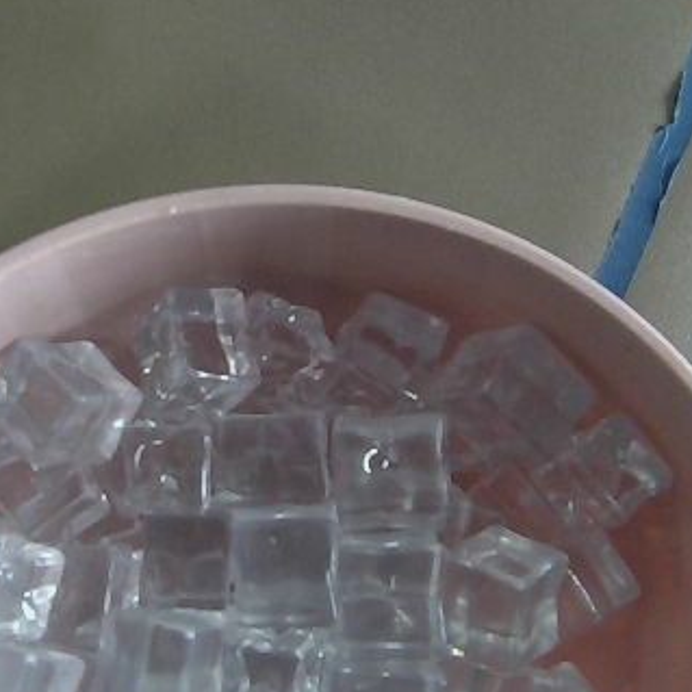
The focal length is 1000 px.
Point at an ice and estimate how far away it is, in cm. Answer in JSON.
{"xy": [53, 398], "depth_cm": 20.9}
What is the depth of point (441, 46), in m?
0.280
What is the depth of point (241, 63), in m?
0.275
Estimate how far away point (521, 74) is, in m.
0.282
